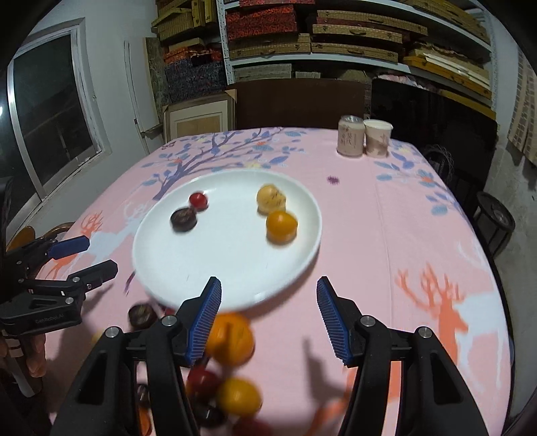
Question: Suppose this photo were printed on window glass so it reads correctly from indoors. Seen from outdoors, is the red tomato near (198,200) to the right or left of the paper cup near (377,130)?
Answer: right

Question: Would pushing the red tomato near (198,200) to the left, as seen from the camera, move it toward the paper cup?
Answer: no

Question: If the yellow-orange round fruit near (282,224) were moved to exactly where the paper cup is, would it look smaller in the photo?
Answer: yes

Question: Reading the image from its top edge downward, does the paper cup come before the red tomato near (198,200)?
Answer: yes

Question: When a scanner sweeps this picture from top to bottom, does it reach the red tomato near (198,200) earlier than the paper cup?
Answer: no

